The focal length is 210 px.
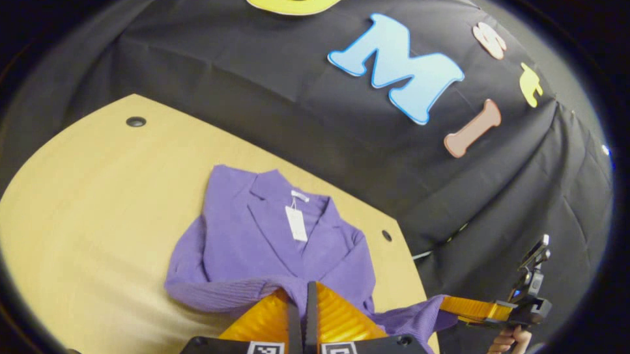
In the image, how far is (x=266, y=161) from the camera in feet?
2.117

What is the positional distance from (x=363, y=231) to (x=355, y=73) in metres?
0.569

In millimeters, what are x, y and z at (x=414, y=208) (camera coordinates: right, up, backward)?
(457, -154, -873)

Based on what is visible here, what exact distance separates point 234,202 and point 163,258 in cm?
20.0

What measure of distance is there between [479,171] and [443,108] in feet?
1.300

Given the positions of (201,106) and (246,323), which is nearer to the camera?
(246,323)

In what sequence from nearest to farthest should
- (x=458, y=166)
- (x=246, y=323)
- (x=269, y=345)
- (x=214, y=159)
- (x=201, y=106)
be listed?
(x=269, y=345), (x=246, y=323), (x=214, y=159), (x=201, y=106), (x=458, y=166)

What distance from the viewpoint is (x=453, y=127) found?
0.646m

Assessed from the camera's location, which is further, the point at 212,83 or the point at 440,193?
the point at 440,193

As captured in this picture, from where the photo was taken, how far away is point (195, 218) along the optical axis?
0.327m

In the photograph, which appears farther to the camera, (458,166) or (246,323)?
(458,166)

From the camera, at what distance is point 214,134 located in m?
0.590

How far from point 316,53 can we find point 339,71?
0.098 meters

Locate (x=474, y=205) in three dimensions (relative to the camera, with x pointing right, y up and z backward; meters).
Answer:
(0.777, -0.132, -0.785)

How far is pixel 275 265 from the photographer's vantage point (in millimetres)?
339

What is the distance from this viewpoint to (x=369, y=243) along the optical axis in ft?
2.005

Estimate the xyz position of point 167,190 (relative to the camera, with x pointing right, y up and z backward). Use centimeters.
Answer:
(-28.7, -2.4, -33.2)

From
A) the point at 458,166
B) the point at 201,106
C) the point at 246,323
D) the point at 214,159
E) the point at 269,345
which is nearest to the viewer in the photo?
the point at 269,345

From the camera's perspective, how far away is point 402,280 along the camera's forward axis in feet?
1.775

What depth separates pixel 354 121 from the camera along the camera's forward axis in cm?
65.0

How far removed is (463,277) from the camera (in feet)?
2.260

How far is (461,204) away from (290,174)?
79.5cm

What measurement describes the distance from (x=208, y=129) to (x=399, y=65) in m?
0.652
